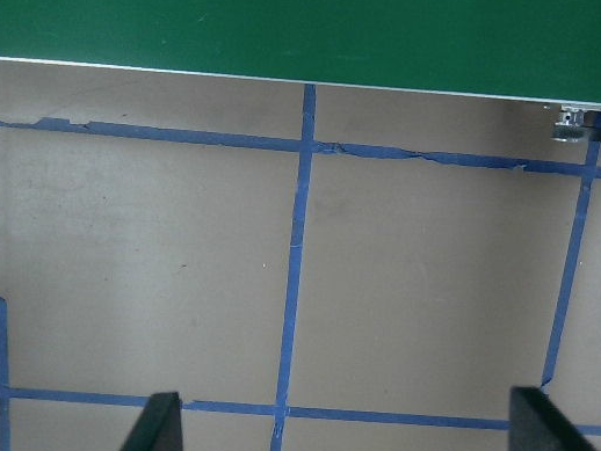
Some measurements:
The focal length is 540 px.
Prompt: What's the length of the vector from point 190,268 to point 106,36?
(A) 20.0 centimetres
(B) 37.5 centimetres
(C) 70.2 centimetres
Response: A

Prompt: What's the length of the vector from point 509,348 to point 295,220?
(A) 12.7 centimetres
(B) 22.6 centimetres
(C) 7.1 centimetres
(D) 40.1 centimetres
Response: B

Prompt: What's the length of the vector from point 26,175 to point 277,421?
(A) 47.5 centimetres
(B) 30.5 centimetres
Response: B

Prompt: Depth-wise, point 106,36 or point 295,220: which comes first?
(A) point 295,220
(B) point 106,36
Response: B

Prompt: the depth at point 26,175?
(A) 21.1 centimetres
(B) 30.4 centimetres
(C) 44.0 centimetres
(D) 63.5 centimetres
Response: C

Prompt: Identify whichever of point 13,30 and point 277,421 lies farther from the camera.
(A) point 13,30
(B) point 277,421
Response: B

Prompt: What's the distance to point 190,268 from the camera position?
(A) 87.3 centimetres
(B) 46.2 centimetres
Response: B

Prompt: Tell me if point 509,348 is nearer to the camera than 80 centimetres.
(A) Yes
(B) No
Response: A

